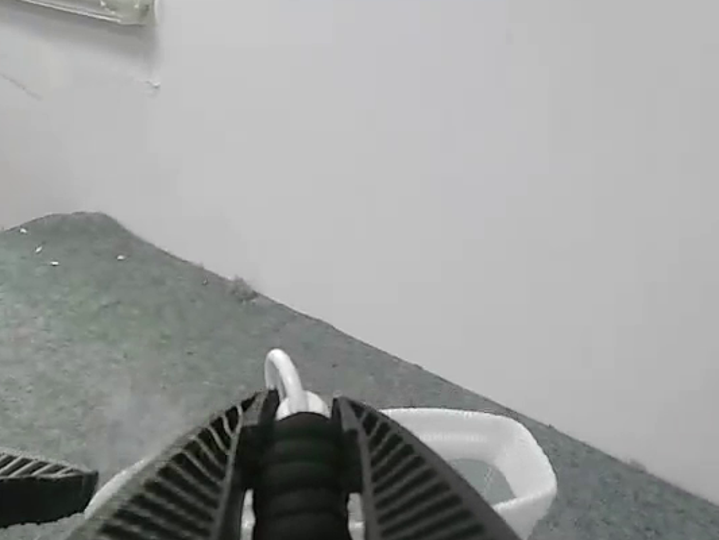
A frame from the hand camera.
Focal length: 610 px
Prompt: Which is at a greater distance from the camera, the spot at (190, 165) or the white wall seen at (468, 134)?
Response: the spot at (190, 165)

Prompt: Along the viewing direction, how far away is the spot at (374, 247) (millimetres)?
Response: 567 mm

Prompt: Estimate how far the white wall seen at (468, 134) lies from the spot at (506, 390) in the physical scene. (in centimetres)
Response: 23.2 cm

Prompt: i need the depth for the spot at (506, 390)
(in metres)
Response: 0.554 m

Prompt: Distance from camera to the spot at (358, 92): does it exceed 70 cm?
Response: no

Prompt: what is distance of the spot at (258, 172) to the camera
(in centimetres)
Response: 59.7 cm

